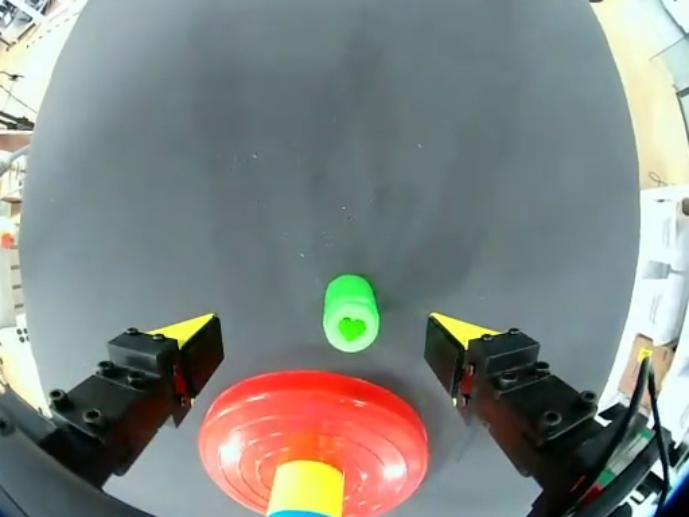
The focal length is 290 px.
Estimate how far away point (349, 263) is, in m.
0.162
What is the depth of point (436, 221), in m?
0.161
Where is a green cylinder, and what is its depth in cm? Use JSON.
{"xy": [351, 315], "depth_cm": 11.0}
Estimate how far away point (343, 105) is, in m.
0.166
